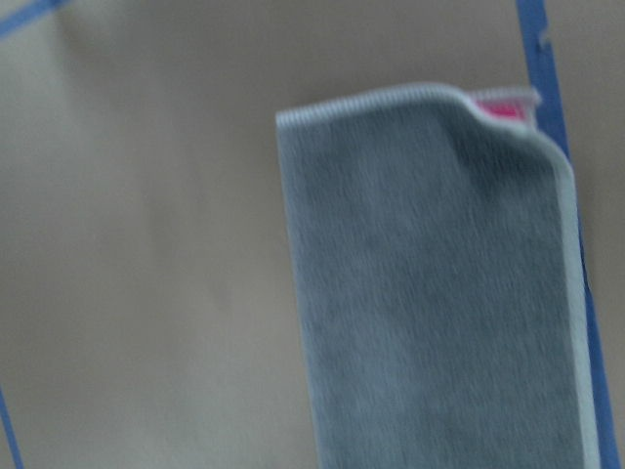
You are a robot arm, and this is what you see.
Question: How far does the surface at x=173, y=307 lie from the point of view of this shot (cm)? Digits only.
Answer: 25.9

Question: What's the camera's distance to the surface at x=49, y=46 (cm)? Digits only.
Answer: 27.7

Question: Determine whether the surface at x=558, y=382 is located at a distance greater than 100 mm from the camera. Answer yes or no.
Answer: yes

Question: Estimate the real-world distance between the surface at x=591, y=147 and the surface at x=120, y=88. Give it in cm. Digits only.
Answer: 23.8

